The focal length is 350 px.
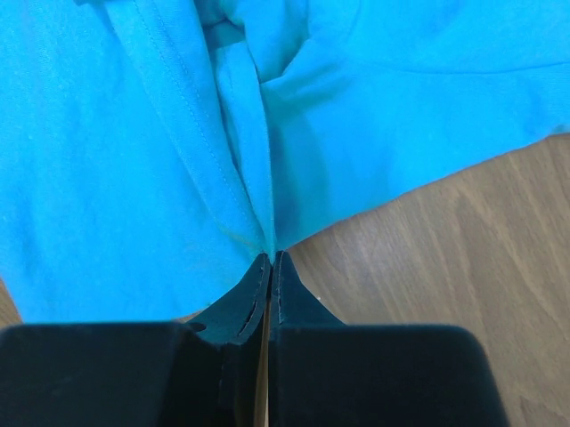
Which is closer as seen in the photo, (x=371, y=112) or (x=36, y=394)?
(x=36, y=394)

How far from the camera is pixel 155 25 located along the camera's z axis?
0.462 feet

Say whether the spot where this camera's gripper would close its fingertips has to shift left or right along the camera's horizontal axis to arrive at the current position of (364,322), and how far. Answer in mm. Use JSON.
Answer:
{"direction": "right", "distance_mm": 50}

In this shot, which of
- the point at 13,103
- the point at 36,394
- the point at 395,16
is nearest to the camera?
the point at 36,394

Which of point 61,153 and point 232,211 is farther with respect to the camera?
point 61,153

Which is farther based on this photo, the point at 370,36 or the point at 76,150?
the point at 76,150

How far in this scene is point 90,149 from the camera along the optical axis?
0.177 meters

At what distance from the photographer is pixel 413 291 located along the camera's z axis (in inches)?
7.73

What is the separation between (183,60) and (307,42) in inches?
2.19

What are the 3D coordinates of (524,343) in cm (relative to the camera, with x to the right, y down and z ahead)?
(13.7, 7.4, 20.1)

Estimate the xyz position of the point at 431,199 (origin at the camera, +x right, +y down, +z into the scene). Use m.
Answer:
(0.076, -0.009, 0.184)

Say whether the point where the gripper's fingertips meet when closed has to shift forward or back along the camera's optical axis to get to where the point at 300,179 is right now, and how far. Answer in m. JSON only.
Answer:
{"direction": "forward", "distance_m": 0.027}

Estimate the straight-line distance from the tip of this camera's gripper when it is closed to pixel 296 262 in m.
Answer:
0.048

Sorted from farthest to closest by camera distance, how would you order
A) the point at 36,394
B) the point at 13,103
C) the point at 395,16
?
1. the point at 13,103
2. the point at 395,16
3. the point at 36,394

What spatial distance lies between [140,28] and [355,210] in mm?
126

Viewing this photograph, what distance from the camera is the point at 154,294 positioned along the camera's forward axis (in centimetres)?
19.5

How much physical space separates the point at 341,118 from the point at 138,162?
10.4 cm

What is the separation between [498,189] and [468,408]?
0.596 feet

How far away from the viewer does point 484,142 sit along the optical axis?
0.557 ft

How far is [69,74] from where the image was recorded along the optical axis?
0.168 meters

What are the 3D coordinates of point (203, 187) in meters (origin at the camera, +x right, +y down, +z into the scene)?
(-0.037, -0.013, 0.158)

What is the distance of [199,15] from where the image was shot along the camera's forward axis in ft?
0.499

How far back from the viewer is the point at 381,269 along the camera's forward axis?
0.194 m

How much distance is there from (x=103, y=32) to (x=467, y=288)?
22.7 centimetres

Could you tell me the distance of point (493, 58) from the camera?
15.9cm

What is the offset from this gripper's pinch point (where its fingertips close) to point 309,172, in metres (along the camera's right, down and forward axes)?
(0.016, -0.041, 0.027)

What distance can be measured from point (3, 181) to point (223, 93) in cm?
12.8
